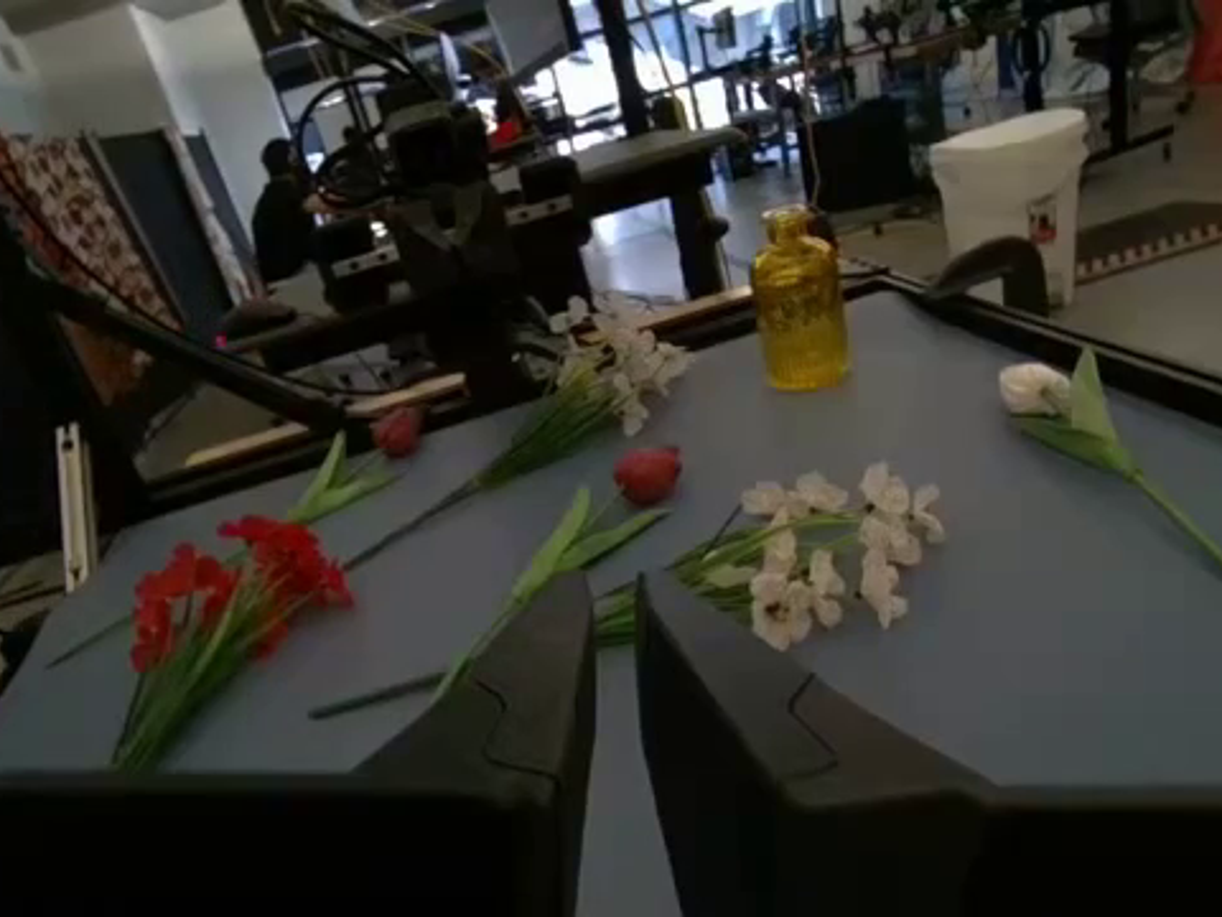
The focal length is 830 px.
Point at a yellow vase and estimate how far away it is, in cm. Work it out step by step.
Location: (795, 268)
Endpoints: (789, 208), (808, 388)
Apparent span = √((808 − 789)² + (388 − 208)²) = 181 px
Real span ≈ 13.0 cm
Depth = focal length × real span / apparent span = 830 × 13.0 / 181 = 59.6 cm
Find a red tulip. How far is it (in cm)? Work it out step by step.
Location: (647, 469)
Endpoints: (614, 479), (678, 474)
Apparent span = √((678 − 614)² + (479 − 474)²) = 64 px
Real span ≈ 3.9 cm
Depth = focal length × real span / apparent span = 830 × 3.9 / 64 = 50.6 cm
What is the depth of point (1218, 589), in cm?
32.4
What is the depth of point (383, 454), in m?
0.723
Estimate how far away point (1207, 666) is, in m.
0.293
